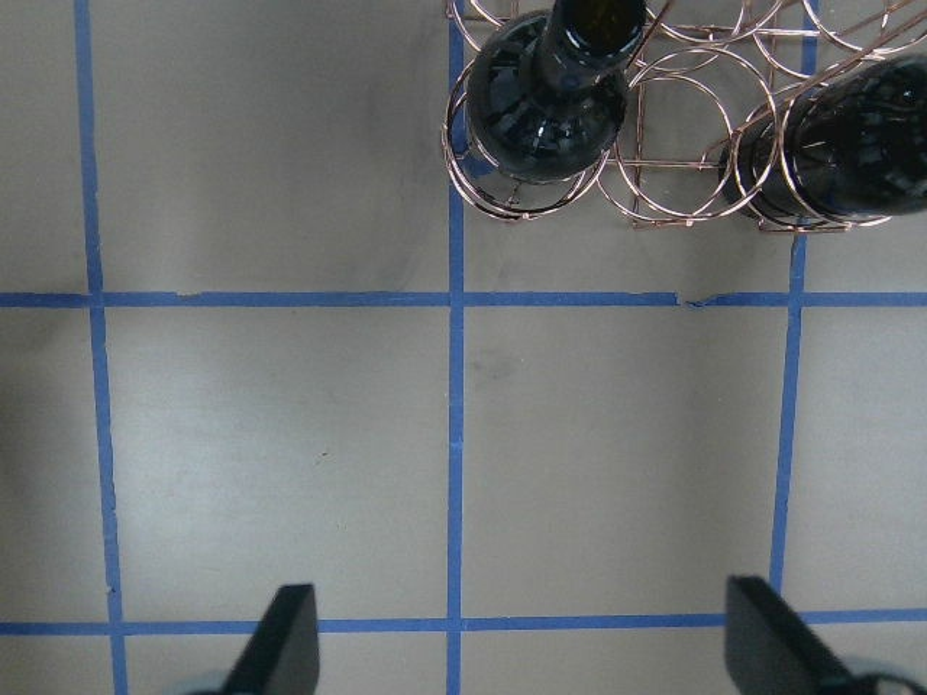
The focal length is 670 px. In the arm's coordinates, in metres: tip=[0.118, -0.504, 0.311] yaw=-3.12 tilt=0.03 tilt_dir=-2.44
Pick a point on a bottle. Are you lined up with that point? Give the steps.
Bottle: at (545, 86)
Spot straight below the gripper: (474, 398)
Gap right in the picture ≈ 0.022 m
Gap up in the picture ≈ 0.150 m
Picture right, in the arm's axes = (cos(yaw), sin(yaw)) = (cos(-3.12), sin(-3.12)) = (-1.000, -0.022)
Picture up, in the arm's axes = (-sin(yaw), cos(yaw)) = (0.022, -1.000)
Move = gap right × picture right + gap up × picture up = 0.022 × (-1.000, -0.022) + 0.150 × (0.022, -1.000) = (-0.019, -0.150) m
Target = tip + move = (0.118, -0.504) + (-0.019, -0.150) = (0.099, -0.654) m
Length of the move = √((-0.019)² + (-0.150)²) = 0.151 m
Lined up (within 0.02 m)? 0.151 ≥ 0.02, so no
